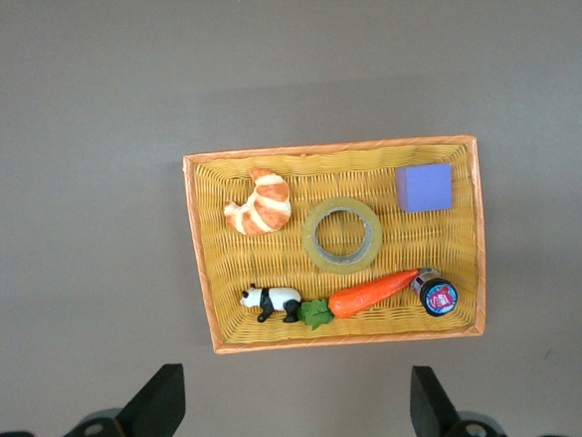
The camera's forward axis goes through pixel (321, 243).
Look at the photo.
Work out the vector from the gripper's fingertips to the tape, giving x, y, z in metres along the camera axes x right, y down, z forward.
(0.055, -0.033, 0.390)
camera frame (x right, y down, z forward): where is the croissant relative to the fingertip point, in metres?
(-0.067, -0.106, 0.373)
